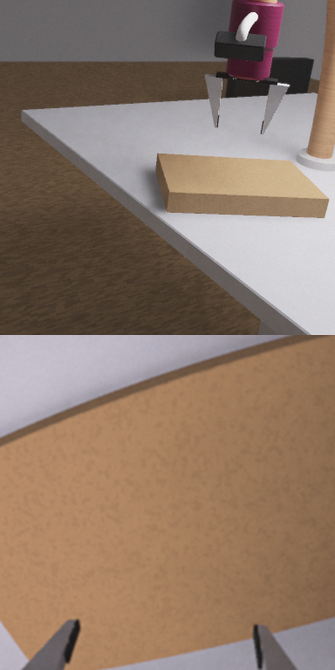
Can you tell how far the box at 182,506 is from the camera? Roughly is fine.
24 cm
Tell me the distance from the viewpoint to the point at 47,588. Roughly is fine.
27 cm
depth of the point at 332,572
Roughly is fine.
25 cm
